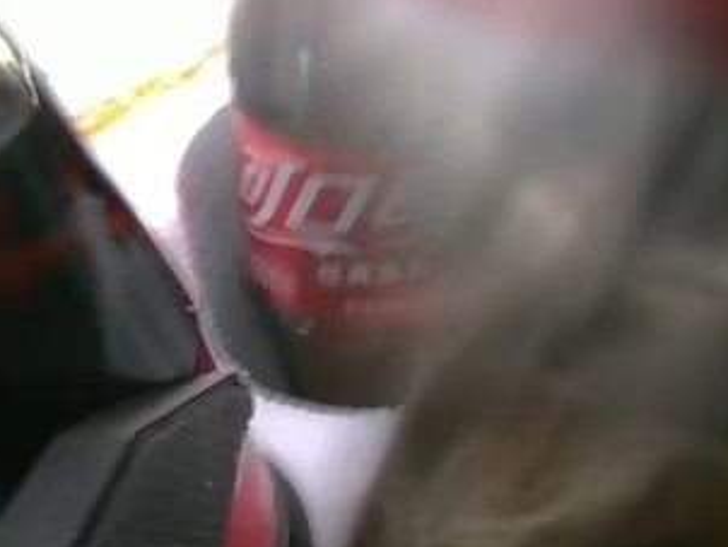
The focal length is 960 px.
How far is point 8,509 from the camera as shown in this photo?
0.071m

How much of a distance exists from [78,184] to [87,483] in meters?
0.040

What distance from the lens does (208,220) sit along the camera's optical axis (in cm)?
17.6

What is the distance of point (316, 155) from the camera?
0.516 ft

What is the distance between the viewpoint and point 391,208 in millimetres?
161

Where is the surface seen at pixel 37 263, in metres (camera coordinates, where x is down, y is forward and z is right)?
(-0.001, 0.097, -0.031)

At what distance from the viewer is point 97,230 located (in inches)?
4.04

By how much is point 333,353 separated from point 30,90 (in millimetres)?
90

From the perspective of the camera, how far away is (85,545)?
6.6 centimetres

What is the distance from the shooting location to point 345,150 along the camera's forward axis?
0.156 m

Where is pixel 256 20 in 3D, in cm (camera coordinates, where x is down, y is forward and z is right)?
(-3.9, 15.4, -1.6)

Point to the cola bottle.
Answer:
(678,307)

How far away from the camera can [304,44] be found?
150 millimetres
